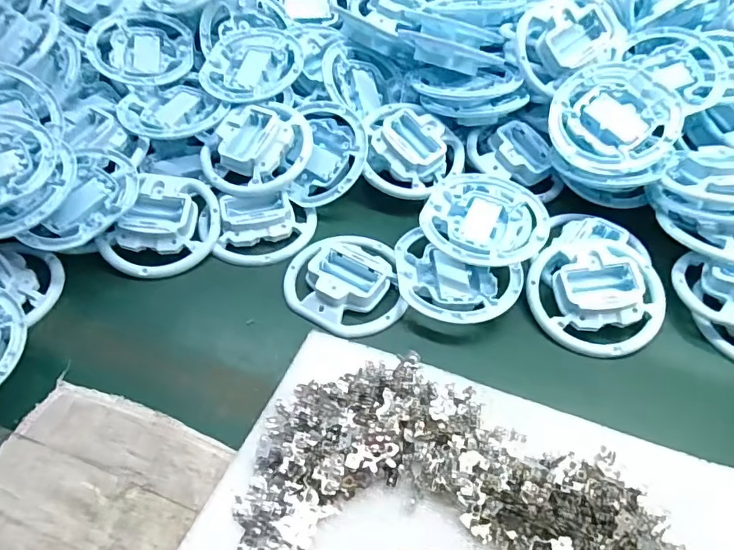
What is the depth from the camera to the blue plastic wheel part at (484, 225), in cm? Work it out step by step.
Edges: (418, 223), (550, 224)
Physical size parallel to the image plane ≈ 11.1 cm
Size in pixels = √((550 − 418)² + (224 − 223)²) = 132 px
Focal length ≈ 520 px
Depth = focal length × physical size ÷ size in pixels = 520 × 11.1 ÷ 132 = 43.7 cm
